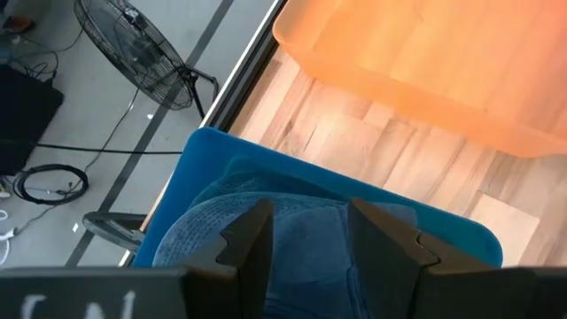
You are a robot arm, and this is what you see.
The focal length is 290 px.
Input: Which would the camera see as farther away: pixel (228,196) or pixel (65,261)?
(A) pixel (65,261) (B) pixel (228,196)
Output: A
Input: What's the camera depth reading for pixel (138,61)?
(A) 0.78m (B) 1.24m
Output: B
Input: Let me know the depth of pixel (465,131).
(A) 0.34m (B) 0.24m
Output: B
